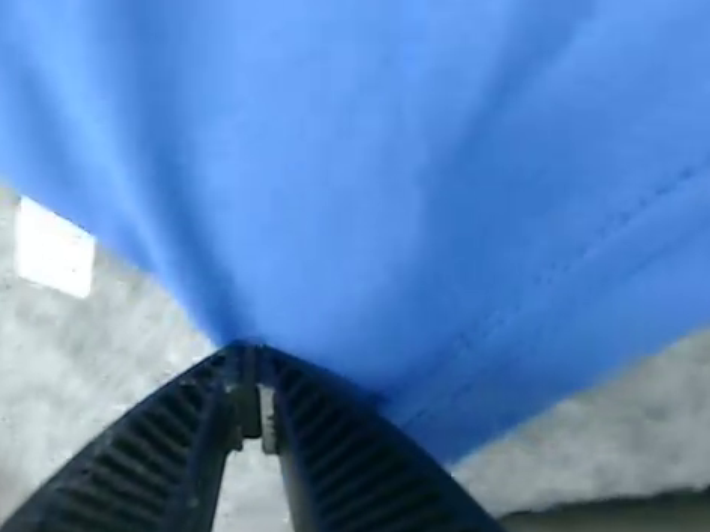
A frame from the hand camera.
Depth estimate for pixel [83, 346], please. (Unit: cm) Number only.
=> 16.7
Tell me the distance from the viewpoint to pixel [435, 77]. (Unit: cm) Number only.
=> 10.6
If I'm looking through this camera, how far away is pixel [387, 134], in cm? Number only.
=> 11.4
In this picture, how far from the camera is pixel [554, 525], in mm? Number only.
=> 154
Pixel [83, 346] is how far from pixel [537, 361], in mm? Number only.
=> 108
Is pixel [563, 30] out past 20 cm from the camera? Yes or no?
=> no
